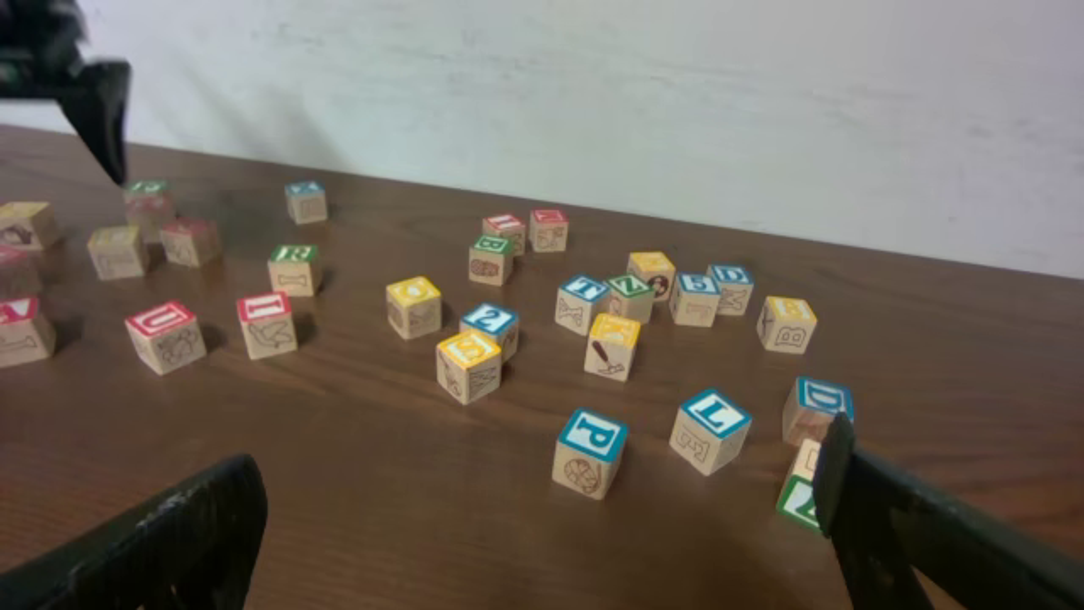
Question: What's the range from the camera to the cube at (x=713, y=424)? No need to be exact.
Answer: approximately 30 centimeters

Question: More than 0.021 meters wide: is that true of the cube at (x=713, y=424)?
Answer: yes

